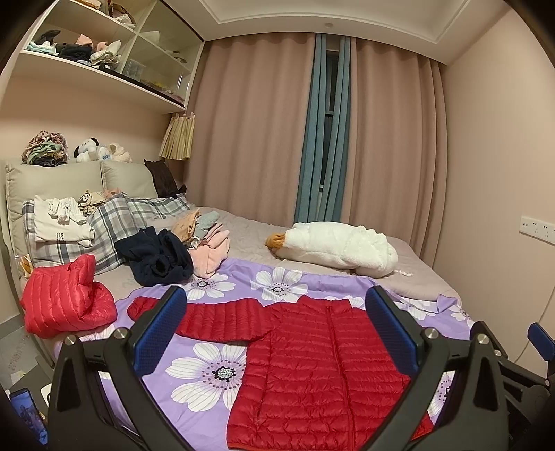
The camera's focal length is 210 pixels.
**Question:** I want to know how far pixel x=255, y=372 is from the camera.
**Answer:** 364 millimeters

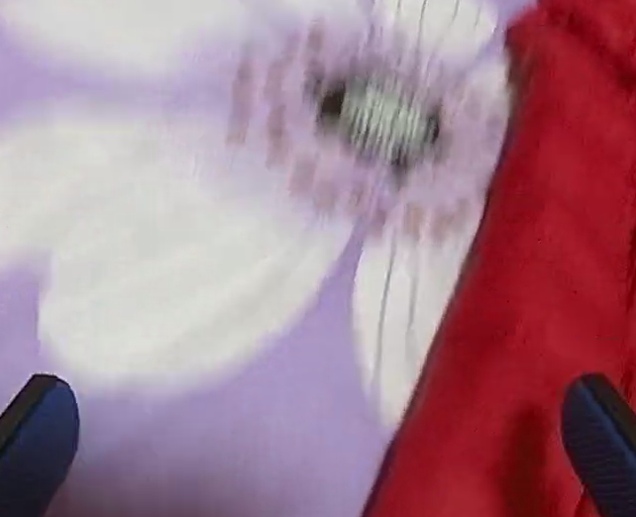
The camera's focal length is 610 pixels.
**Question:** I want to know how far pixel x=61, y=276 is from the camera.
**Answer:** 123 millimeters

